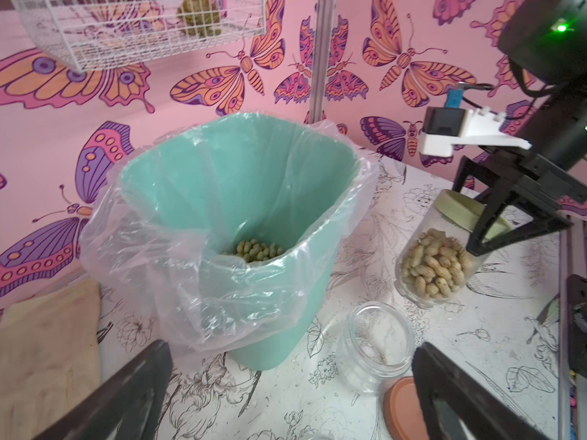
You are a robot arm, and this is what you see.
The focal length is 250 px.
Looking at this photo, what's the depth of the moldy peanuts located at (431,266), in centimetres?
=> The camera is 31.3 centimetres from the moldy peanuts located at (431,266).
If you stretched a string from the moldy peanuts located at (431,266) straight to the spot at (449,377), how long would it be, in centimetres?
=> About 26.6 centimetres apart.
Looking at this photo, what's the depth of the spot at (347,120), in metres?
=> Its depth is about 0.833 metres.
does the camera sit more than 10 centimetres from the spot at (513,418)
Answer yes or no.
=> no
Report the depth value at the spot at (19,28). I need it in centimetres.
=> I'd estimate 31.3 centimetres.
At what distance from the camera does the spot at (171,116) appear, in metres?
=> It's 0.508 metres away.
